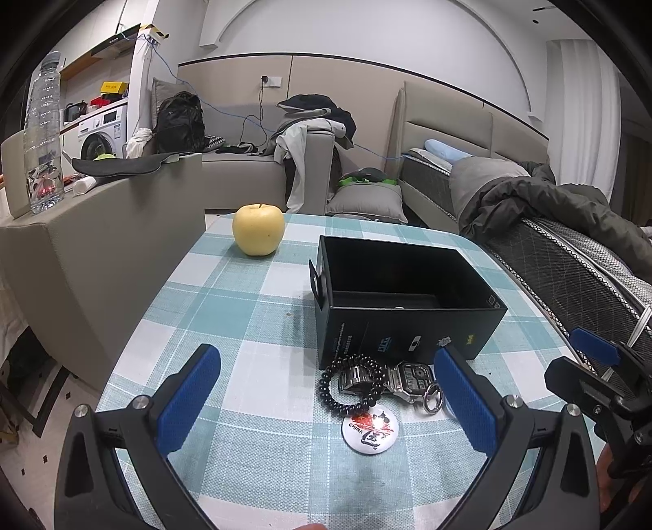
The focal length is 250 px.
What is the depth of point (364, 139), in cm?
175.1
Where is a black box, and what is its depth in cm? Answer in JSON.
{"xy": [388, 301], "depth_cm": 30.0}
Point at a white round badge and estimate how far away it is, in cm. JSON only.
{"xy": [370, 433], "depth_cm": 15.6}
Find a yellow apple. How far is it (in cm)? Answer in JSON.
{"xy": [259, 225], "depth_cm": 31.5}
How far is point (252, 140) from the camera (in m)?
1.559
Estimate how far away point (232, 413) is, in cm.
16.1
